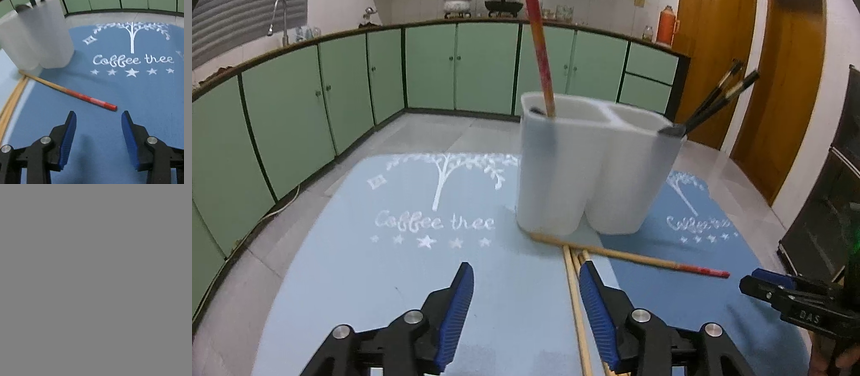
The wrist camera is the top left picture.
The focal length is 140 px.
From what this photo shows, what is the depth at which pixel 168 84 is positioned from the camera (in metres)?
0.16

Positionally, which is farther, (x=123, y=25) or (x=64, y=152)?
(x=123, y=25)

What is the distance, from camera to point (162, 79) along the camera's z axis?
167 millimetres

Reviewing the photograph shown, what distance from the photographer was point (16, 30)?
0.608 ft

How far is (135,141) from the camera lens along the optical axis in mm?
80

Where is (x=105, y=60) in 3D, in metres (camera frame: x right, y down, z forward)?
(0.023, -0.053, 0.220)

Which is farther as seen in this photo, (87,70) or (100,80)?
(87,70)

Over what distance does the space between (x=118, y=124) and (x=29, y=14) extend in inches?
7.35

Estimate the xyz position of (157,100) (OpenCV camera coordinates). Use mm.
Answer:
(79, 11, 151)

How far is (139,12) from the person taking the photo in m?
1.46

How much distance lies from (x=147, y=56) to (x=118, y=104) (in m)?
0.10

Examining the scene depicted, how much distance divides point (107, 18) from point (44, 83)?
1635mm

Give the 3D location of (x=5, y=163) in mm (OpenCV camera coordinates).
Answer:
(-48, 41, 56)

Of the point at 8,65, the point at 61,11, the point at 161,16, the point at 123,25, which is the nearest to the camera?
the point at 61,11

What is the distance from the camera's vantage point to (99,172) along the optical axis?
12.0 cm

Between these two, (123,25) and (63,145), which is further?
(123,25)

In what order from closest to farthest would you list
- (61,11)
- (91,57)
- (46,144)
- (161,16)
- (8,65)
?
(46,144) < (61,11) < (91,57) < (8,65) < (161,16)

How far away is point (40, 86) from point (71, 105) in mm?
80

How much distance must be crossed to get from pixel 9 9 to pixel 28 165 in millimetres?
1689

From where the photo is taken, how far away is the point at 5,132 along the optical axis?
18.1 centimetres

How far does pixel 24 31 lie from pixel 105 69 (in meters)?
0.14

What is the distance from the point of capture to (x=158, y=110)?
143 millimetres

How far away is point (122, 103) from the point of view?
163 mm
